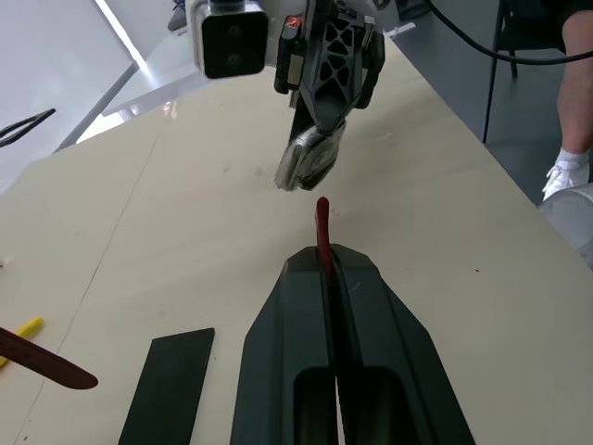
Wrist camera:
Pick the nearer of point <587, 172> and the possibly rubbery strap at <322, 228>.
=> the possibly rubbery strap at <322, 228>
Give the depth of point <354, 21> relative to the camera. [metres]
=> 0.193 m
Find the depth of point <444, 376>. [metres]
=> 0.061 m
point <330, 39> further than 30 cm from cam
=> no
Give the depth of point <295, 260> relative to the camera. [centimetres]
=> 8.4 cm
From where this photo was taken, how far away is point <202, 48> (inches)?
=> 8.5 in
